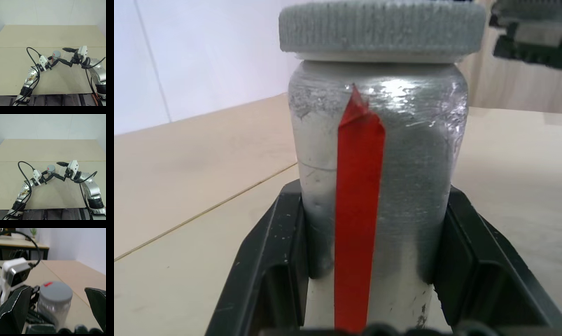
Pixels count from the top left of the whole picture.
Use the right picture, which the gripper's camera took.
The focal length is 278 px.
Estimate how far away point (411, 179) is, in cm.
6.1
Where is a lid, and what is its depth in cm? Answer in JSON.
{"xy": [381, 28], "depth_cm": 5.3}
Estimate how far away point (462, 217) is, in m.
0.070
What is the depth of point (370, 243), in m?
0.062
